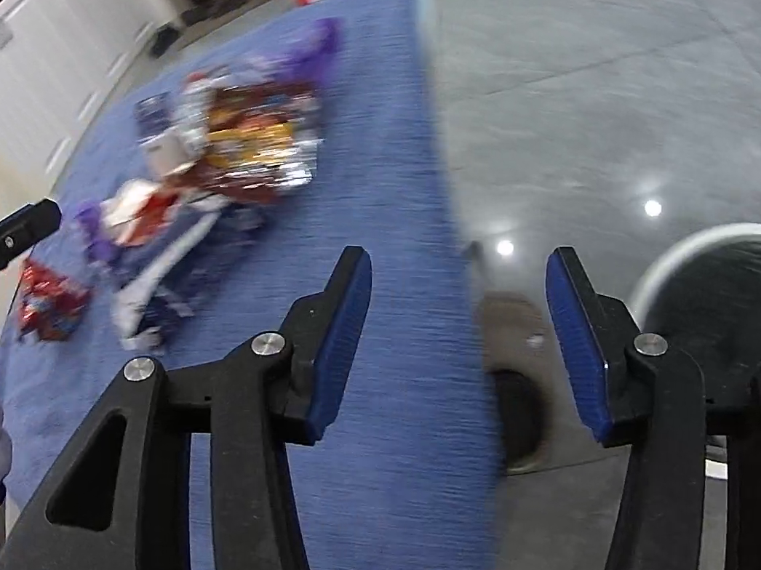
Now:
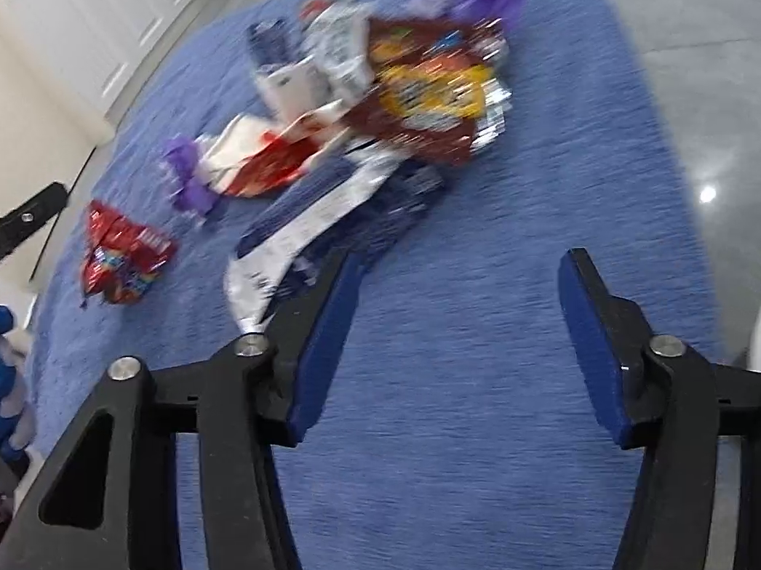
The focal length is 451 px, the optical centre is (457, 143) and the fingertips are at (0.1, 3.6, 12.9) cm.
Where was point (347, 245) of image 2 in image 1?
[198, 276]
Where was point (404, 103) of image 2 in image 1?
[227, 159]
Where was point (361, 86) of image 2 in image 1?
[201, 149]
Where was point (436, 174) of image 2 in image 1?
[256, 214]
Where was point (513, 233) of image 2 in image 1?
[310, 255]
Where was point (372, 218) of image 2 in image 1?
[211, 253]
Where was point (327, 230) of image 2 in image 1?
[176, 264]
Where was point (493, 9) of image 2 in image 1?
[307, 70]
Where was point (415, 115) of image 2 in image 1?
[236, 167]
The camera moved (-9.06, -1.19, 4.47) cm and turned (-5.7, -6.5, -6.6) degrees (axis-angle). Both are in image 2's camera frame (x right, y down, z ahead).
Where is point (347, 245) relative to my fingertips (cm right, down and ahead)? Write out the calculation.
In image 1: (198, 276)
Lens distortion: too large to triangulate
Depth by eye ≈ 22.7 cm
Right of the camera ≈ -5.7 cm
Down from the camera ≈ 5.3 cm
Offset = (right, down, depth) − fingertips = (-5.7, 5.3, 22.7) − (0.1, 3.6, 12.9) = (-5.8, 1.7, 9.8) cm
Between the fingers? no
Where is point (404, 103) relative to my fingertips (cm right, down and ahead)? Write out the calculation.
In image 1: (227, 159)
Lens distortion: too large to triangulate
Depth by eye ≈ 24.7 cm
Right of the camera = (x − centre x) × depth ÷ focal length = (404 − 457) × 24.7 ÷ 451 = -2.9 cm
Down from the camera = (y − centre y) × depth ÷ focal length = (103 − 143) × 24.7 ÷ 451 = -2.2 cm
Offset = (right, down, depth) − fingertips = (-2.9, -2.2, 24.7) − (0.1, 3.6, 12.9) = (-3.0, -5.8, 11.8) cm
Between the fingers? no
